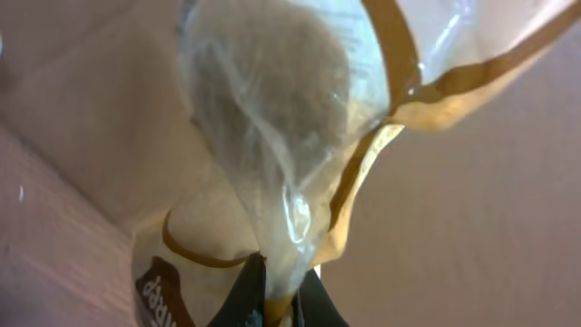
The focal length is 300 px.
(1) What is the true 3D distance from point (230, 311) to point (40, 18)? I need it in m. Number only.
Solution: 0.270
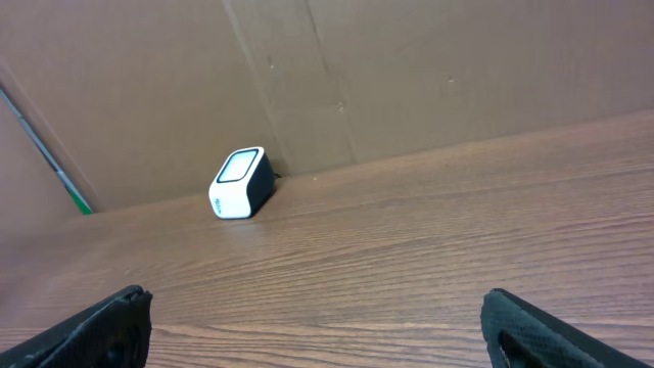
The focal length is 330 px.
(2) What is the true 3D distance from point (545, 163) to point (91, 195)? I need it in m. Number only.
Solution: 1.148
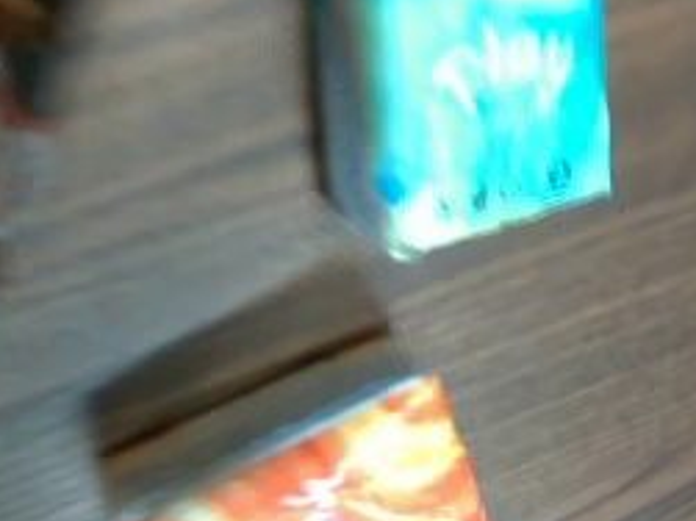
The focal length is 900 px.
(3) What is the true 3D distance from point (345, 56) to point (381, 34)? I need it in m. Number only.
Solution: 0.013
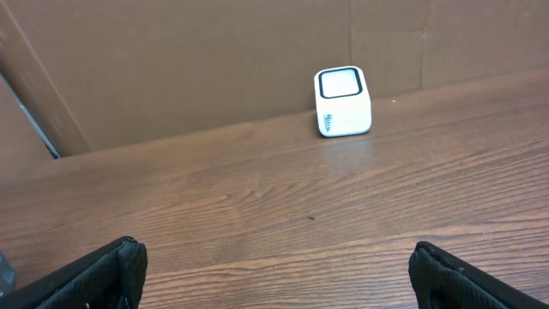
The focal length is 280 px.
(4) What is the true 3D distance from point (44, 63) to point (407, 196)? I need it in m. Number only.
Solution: 0.767
